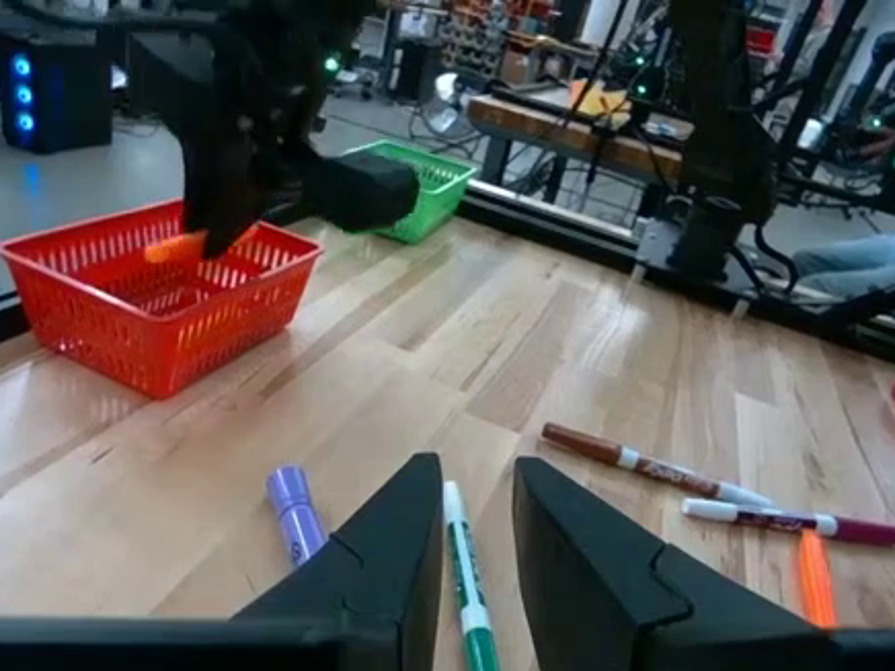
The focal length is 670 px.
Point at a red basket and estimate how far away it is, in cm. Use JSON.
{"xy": [152, 321], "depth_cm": 31.7}
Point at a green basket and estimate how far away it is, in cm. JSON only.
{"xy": [436, 208], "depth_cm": 65.8}
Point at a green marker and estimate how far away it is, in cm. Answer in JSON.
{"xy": [477, 633], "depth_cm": 25.5}
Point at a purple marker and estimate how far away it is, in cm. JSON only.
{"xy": [286, 483], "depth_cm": 29.8}
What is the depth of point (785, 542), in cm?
36.5
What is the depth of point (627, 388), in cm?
48.8
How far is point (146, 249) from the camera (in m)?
0.431
